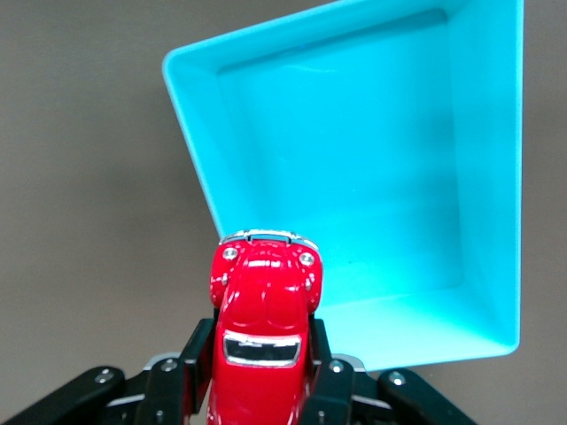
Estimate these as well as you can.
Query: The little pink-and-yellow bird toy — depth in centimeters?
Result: I can't answer that: there isn't a little pink-and-yellow bird toy in the photo.
Query: How far off is point (x=285, y=103) from point (x=75, y=36) in centimeters?
Result: About 20.2 centimetres apart.
Query: Where in the image do you see the red beetle toy, and how far from the camera (in centimeters)?
Result: (x=263, y=342), 12.6 centimetres
